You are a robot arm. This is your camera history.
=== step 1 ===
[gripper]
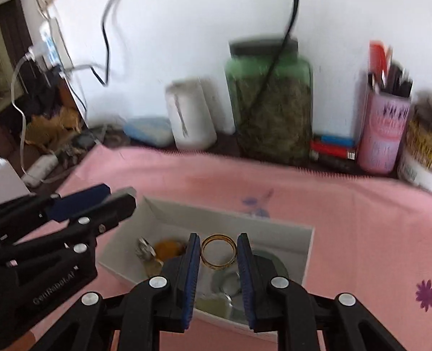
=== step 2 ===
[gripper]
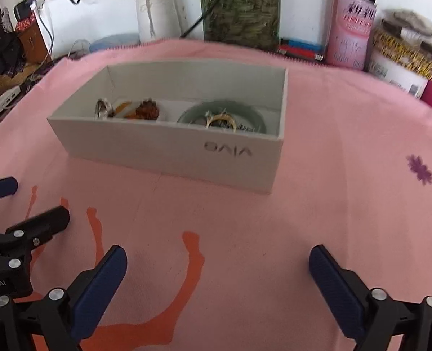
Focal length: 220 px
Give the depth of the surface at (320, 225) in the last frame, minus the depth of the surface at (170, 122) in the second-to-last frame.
-9.5 inches
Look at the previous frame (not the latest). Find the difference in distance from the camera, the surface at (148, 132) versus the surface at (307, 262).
11.5 inches
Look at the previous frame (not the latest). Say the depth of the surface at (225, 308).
6.1 inches
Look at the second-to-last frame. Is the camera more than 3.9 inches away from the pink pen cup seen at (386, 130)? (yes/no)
yes
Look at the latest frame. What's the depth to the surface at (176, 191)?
5.7 inches
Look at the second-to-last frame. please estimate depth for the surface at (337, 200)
9.0 inches
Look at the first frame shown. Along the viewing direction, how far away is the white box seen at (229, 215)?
7.9 inches
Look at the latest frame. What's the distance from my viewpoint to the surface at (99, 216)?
5.4 inches
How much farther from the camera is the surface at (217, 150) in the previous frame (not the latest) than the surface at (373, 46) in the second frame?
6.6 inches
